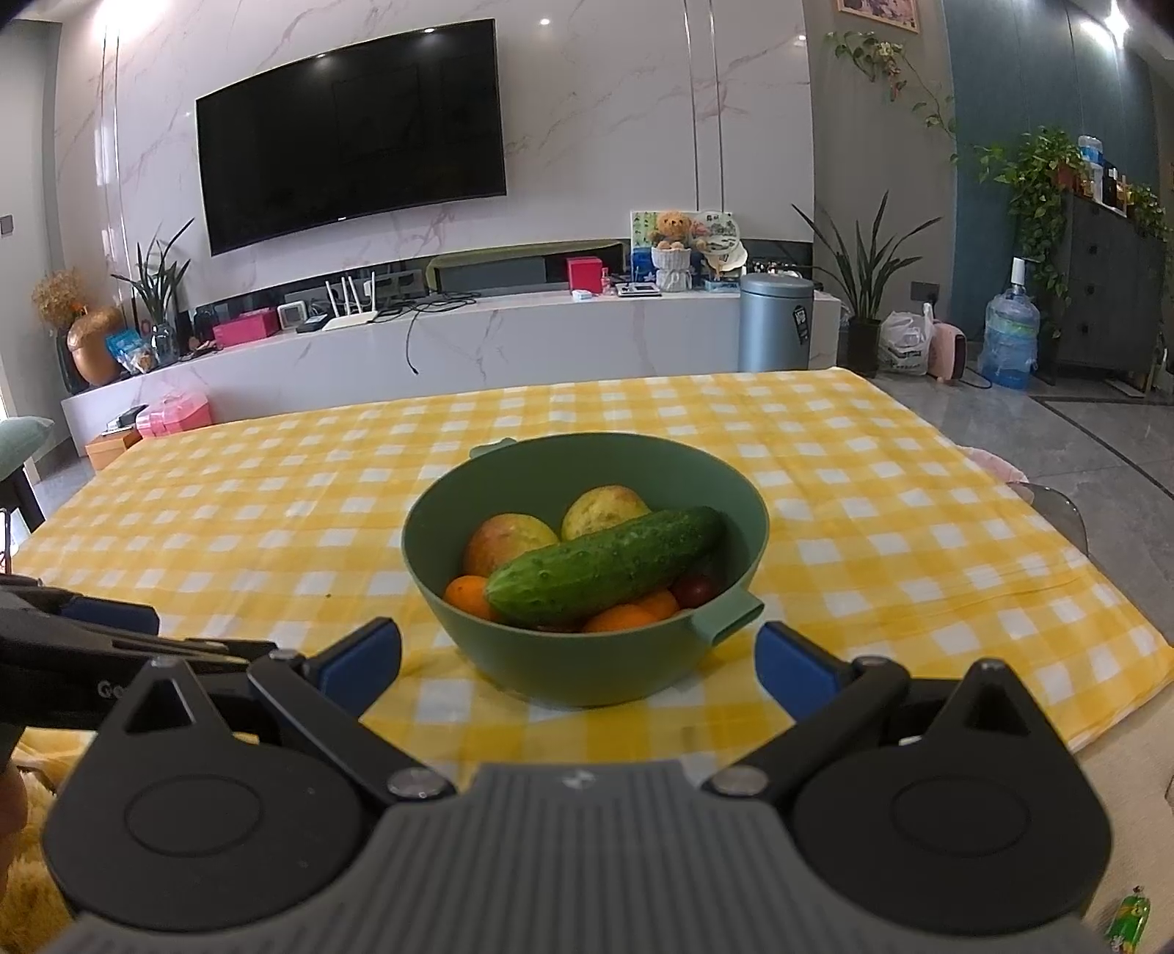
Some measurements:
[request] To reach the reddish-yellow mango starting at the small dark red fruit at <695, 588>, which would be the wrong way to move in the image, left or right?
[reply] right
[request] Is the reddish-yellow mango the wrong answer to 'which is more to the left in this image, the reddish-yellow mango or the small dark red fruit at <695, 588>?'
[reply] no
